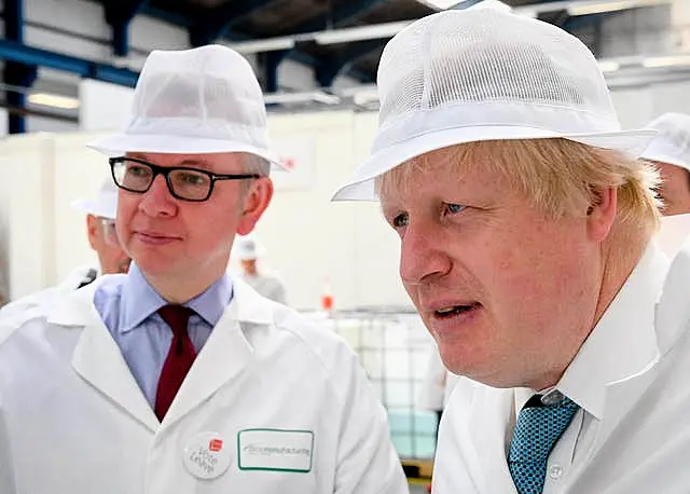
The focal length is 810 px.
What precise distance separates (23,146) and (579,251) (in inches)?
226

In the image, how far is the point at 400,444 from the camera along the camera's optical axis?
2.76 meters

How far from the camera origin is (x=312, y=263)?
5324mm

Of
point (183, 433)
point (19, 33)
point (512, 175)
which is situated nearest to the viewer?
point (512, 175)

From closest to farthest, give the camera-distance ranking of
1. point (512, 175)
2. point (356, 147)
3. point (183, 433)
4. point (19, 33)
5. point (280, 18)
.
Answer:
point (512, 175)
point (183, 433)
point (356, 147)
point (19, 33)
point (280, 18)

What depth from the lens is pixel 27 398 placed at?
4.51 feet

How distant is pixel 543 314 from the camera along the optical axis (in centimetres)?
91

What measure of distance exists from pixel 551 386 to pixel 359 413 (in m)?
0.53

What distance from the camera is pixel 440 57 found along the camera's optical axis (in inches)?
36.0

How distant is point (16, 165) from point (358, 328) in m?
3.84

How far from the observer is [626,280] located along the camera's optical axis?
0.98 metres

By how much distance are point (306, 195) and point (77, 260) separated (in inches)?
70.8

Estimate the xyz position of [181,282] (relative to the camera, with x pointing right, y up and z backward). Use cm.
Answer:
(-30, -6, -147)

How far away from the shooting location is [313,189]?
5.27 m

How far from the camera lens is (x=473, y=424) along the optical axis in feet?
3.88

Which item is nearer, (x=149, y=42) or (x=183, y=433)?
(x=183, y=433)

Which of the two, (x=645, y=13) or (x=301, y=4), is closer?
(x=645, y=13)

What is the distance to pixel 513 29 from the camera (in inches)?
35.8

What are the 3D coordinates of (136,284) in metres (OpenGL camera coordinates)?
(-0.39, -0.07, -1.50)

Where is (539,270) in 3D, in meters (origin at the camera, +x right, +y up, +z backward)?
(0.22, -0.03, -0.90)

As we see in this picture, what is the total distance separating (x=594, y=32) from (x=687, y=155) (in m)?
2.97

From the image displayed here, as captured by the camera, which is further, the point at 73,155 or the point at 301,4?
the point at 301,4

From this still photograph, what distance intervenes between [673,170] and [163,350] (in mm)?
1564
